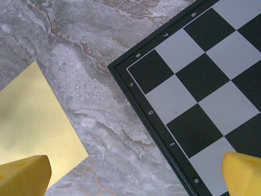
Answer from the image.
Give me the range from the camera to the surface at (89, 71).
About 27.3 cm
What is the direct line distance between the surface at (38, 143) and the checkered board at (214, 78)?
About 26.4 cm
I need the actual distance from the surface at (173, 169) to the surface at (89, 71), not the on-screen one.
About 18.5 cm
